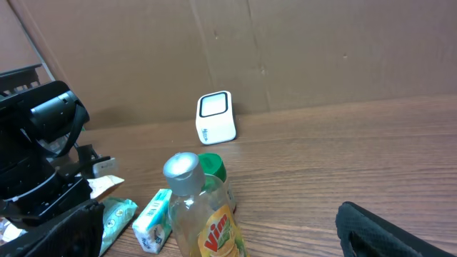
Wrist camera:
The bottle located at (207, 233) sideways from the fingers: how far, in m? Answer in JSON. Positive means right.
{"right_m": -0.017}
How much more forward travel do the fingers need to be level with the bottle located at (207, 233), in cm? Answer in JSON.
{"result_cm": 7.0}
